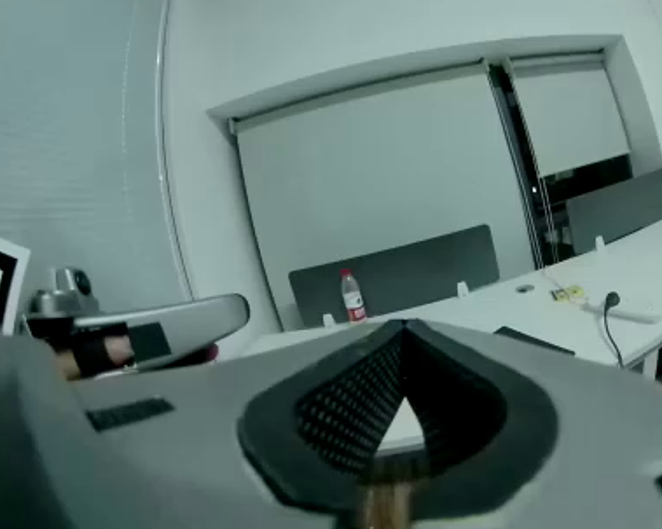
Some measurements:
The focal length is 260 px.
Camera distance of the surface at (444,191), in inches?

Maybe 40.5in.

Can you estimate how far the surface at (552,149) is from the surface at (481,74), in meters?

I get 0.533m.

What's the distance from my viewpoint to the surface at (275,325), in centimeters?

The camera is 135.5cm from the surface at (275,325).

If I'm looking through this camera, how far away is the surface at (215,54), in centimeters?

It's roughly 103.0cm from the lens.

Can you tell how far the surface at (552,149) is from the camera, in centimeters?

Estimated at 88.9cm.

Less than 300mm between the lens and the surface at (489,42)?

no

